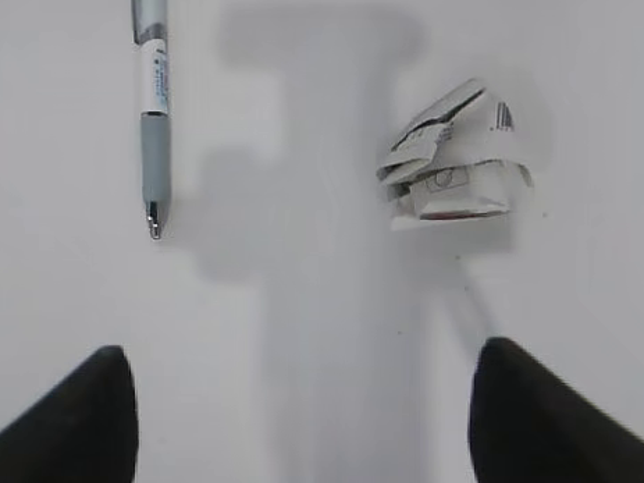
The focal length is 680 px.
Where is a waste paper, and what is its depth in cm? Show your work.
Pixel: (455, 164)
Edges: (394, 203), (514, 129)
Size in pixels = √((514 - 394)² + (203 - 129)²) = 141 px
True size ≈ 5.5 cm
Depth = focal length · true size / size in pixels = 680 · 5.5 / 141 = 26.5 cm
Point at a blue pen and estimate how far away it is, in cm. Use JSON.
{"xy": [150, 80], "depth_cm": 29.1}
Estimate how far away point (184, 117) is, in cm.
29.7
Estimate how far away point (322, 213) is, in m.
0.288
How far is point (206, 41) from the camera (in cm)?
29.9
